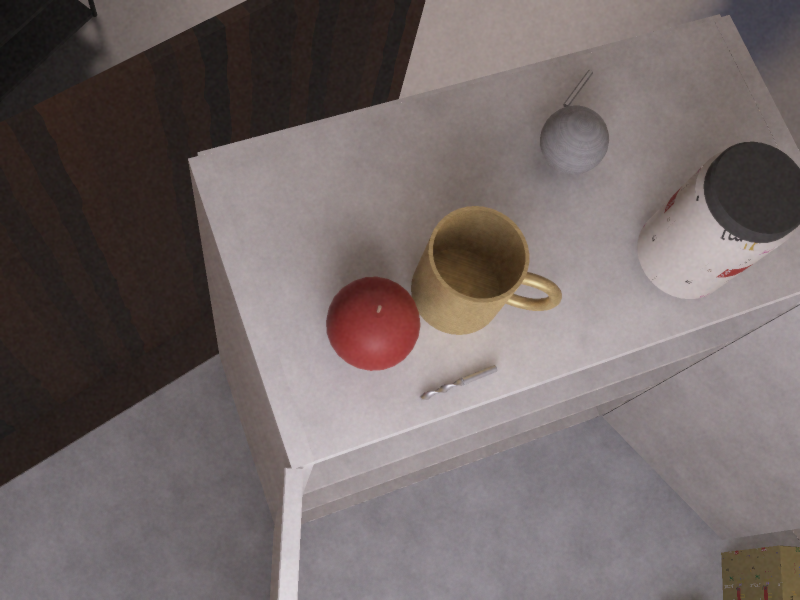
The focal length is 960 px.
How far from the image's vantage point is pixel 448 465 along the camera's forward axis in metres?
1.378

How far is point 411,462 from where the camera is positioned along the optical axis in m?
1.158

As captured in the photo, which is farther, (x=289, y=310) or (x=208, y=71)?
(x=208, y=71)

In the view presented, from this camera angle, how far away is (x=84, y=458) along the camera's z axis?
1.329m

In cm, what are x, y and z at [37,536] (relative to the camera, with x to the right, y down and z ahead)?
(-48.5, 31.6, 129.0)

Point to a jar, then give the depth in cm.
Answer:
(722, 220), 68.0 cm

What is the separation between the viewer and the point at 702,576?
4.584ft

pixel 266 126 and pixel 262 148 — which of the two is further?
pixel 266 126

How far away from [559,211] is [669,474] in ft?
2.364

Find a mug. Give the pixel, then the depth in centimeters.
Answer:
[475, 270], 78.3 centimeters

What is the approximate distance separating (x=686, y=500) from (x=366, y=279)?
2.912 ft

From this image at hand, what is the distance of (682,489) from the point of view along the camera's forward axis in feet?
4.601

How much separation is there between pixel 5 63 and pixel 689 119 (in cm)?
203.6

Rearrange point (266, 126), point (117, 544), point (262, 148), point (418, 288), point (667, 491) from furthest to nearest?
point (266, 126), point (667, 491), point (117, 544), point (262, 148), point (418, 288)

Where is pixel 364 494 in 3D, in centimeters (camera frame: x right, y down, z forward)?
(-5.0, 27.2, 134.9)

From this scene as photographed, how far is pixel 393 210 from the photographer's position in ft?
2.603

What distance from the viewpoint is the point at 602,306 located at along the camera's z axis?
2.601 ft

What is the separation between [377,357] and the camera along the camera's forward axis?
2.302ft

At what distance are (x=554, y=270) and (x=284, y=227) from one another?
224 millimetres
